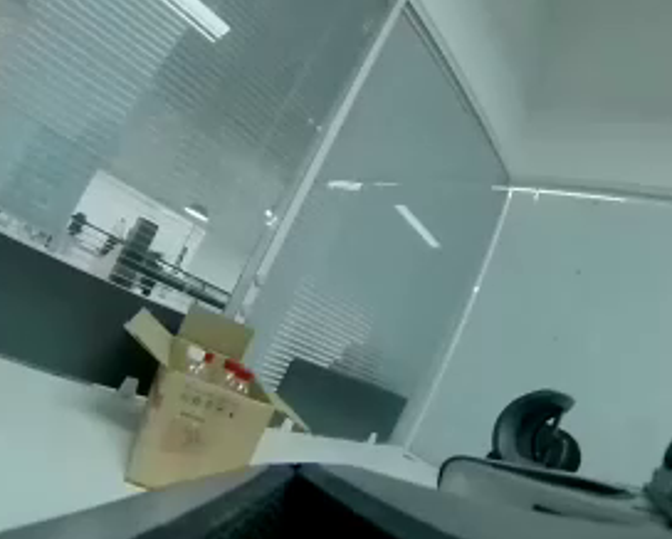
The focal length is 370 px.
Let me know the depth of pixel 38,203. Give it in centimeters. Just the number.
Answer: 66.4
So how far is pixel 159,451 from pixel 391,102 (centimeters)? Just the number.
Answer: 131.9
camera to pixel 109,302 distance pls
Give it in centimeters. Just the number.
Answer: 75.6
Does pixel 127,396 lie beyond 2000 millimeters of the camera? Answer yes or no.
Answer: no
